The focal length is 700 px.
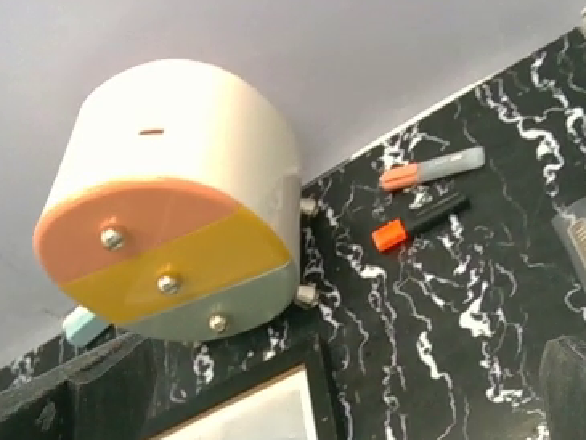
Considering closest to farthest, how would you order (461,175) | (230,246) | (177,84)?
(230,246) → (177,84) → (461,175)

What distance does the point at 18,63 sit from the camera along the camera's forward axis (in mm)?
753

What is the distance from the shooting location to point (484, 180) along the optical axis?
0.707 meters

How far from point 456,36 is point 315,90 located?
0.171 m

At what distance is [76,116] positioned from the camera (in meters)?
0.798

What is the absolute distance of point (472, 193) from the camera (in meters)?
0.707

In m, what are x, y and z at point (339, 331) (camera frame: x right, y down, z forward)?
(0.049, 0.113, 0.700)

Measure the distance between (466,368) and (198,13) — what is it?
0.442 metres

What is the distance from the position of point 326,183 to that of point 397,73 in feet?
0.504

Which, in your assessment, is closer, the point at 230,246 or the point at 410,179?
the point at 230,246

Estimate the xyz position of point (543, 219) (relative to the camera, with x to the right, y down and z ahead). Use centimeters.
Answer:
(23.8, -0.1, 63.9)

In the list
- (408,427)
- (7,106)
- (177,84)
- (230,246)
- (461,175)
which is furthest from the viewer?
(7,106)

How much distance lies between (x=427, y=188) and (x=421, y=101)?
12.9 cm

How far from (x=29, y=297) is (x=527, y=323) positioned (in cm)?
66.3

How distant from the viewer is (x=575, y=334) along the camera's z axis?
1.817 ft

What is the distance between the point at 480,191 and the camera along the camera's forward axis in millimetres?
703

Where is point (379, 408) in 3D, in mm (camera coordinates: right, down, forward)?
(80, 172, 621)

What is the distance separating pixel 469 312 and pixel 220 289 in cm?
23.9

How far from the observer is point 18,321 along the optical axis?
0.985 metres

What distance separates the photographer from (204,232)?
621 mm

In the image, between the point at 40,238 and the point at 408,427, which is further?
the point at 40,238

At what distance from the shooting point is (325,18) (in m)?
0.754

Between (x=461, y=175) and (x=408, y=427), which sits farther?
(x=461, y=175)
